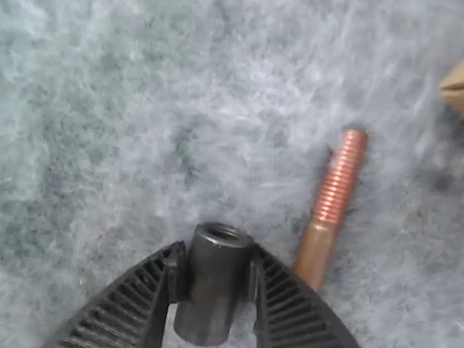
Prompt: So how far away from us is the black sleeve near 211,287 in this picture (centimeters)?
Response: 11.3 centimeters.

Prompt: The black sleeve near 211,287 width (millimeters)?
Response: 18 millimeters.

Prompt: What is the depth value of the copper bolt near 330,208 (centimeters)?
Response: 11.1 centimeters.

